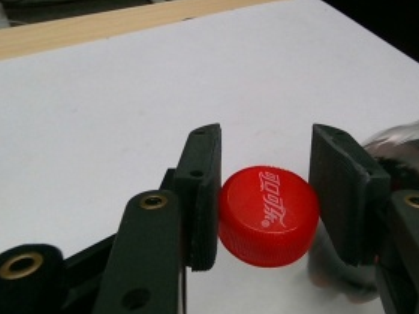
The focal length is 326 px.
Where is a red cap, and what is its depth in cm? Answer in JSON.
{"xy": [268, 214], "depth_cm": 9.1}
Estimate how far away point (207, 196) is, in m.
0.080
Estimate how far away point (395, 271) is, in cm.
7.4
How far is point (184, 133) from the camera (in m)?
0.327
